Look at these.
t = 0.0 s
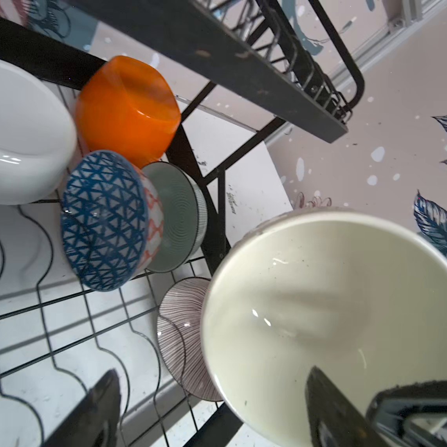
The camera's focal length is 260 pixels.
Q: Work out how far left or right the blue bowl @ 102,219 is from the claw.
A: It's 11.4 centimetres to the left.
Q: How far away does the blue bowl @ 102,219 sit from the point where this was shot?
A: About 28.3 centimetres.
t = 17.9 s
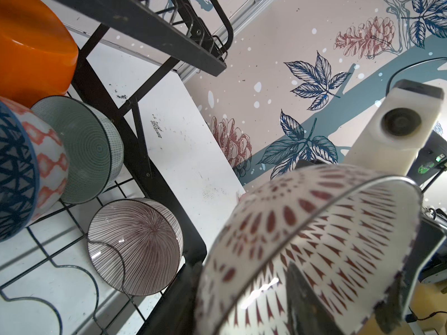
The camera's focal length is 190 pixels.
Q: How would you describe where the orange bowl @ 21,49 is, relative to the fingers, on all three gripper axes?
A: 22.2 centimetres to the left, 9.9 centimetres up and 15.8 centimetres forward, relative to the hand.
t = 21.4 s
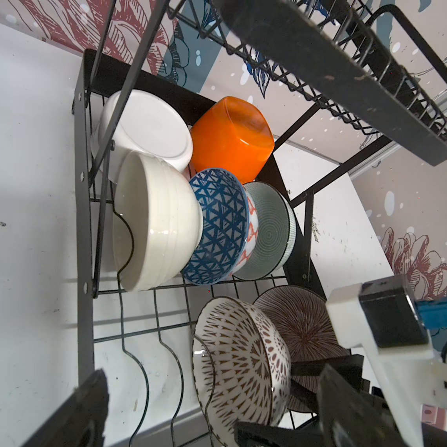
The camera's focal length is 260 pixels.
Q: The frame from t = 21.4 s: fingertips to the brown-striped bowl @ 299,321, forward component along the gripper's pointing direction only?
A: Roughly 16.5 centimetres.
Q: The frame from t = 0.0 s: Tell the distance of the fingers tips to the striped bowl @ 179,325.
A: Distance is 21.5 centimetres.
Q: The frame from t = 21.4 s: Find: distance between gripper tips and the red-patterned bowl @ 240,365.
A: About 16.9 centimetres straight-line.
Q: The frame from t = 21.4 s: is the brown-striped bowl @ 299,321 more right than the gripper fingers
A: yes
